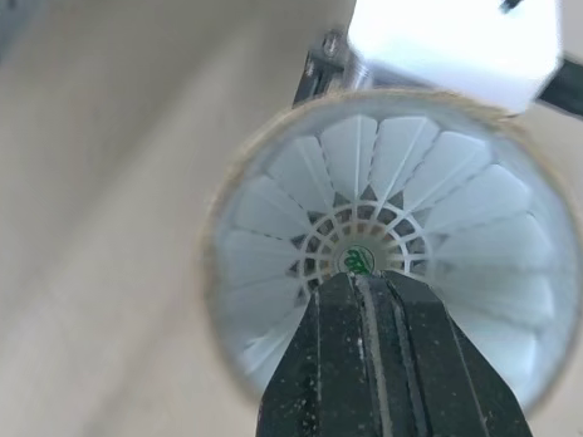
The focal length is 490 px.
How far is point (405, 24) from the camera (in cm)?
10.5
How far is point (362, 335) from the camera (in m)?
0.068
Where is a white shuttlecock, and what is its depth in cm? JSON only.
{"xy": [449, 207], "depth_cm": 11.4}
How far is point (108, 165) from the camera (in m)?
0.225
